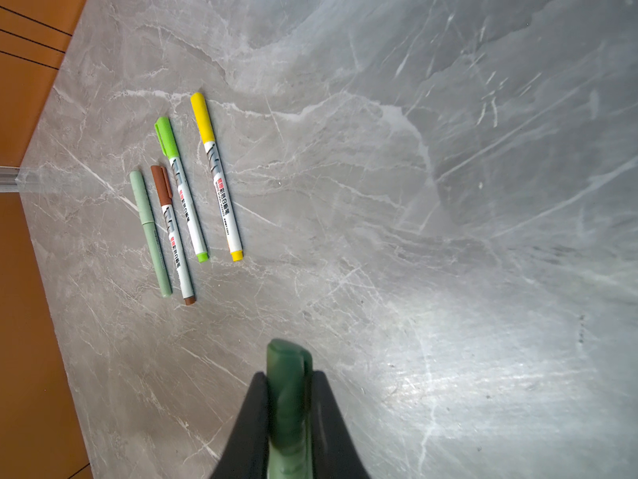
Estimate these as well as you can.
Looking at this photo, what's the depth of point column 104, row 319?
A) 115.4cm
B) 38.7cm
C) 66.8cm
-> B)
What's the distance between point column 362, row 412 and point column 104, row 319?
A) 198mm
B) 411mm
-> B)
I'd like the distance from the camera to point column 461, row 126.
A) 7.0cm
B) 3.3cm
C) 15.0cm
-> C)
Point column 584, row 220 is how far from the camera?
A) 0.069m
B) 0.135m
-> B)
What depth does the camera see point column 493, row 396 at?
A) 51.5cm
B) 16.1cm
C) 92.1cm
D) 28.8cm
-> B)
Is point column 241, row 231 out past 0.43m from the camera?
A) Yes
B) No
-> B)
